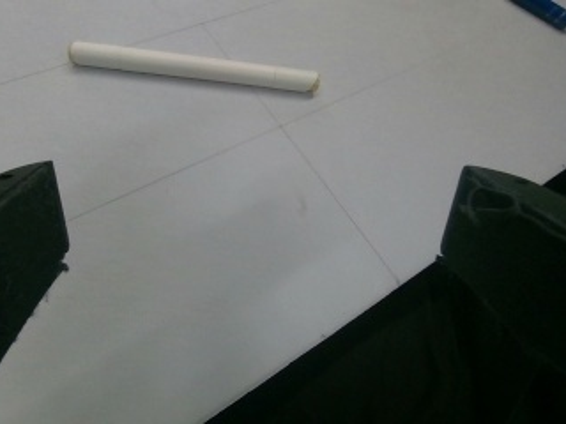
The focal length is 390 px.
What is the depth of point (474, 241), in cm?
7.8
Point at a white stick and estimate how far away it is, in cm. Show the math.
Pixel: (119, 57)
Opposite edges: (69, 51), (318, 83)
Apparent size = sqrt((318 - 69)**2 + (83 - 51)**2) = 251 px
Real size ~ 14.5 cm
Distance = focal length * real size / apparent size = 390 * 14.5 / 251 = 22.5 cm
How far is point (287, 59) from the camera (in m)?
0.249
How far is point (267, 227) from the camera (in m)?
0.195
